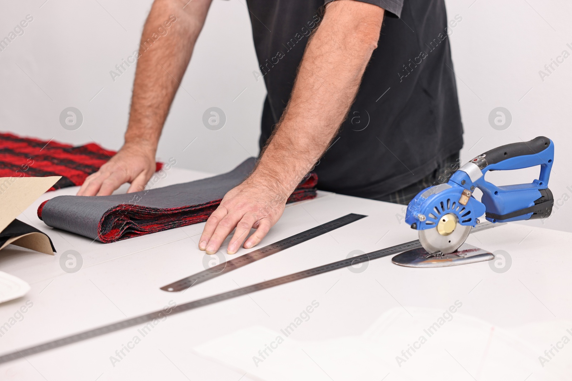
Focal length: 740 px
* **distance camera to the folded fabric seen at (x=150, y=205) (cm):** 126
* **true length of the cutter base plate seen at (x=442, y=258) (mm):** 153
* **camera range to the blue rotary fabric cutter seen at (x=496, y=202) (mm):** 1114
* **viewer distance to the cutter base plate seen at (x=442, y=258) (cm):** 110
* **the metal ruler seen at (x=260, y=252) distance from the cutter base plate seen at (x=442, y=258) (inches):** 11
